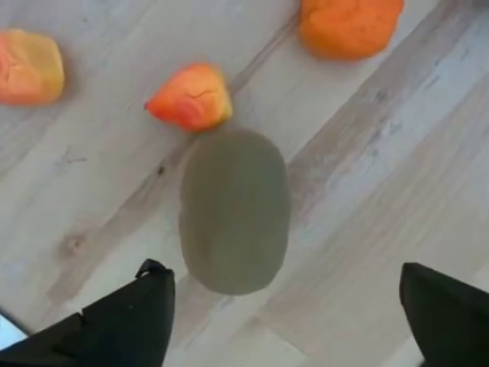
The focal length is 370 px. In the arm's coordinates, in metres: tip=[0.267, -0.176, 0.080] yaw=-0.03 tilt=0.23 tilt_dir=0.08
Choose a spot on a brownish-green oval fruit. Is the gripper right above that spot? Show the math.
Brownish-green oval fruit: pixel (234, 210)
Going straight down, the gripper lands at: (253, 226)
Gap right in the image: about -0.007 m
Gap up in the image: about 0.007 m
Image right, in the arm's axes = (cos(yaw), sin(yaw)) = (cos(-0.03), sin(-0.03)) = (1.000, -0.030)
Image up, in the arm's axes = (-sin(yaw), cos(yaw)) = (0.030, 1.000)
Move = gap right * image right + gap up * image up = -0.007 * (1.000, -0.030) + 0.007 * (0.030, 1.000) = (-0.007, 0.007) m
Goal = tip + move = (0.267, -0.176) + (-0.007, 0.007) = (0.260, -0.169) m
Length of the move = sqrt((-0.007)^2 + 0.007^2) = 0.010 m
Lined up (within 0.02 m)? 0.010 < 0.02, so yes
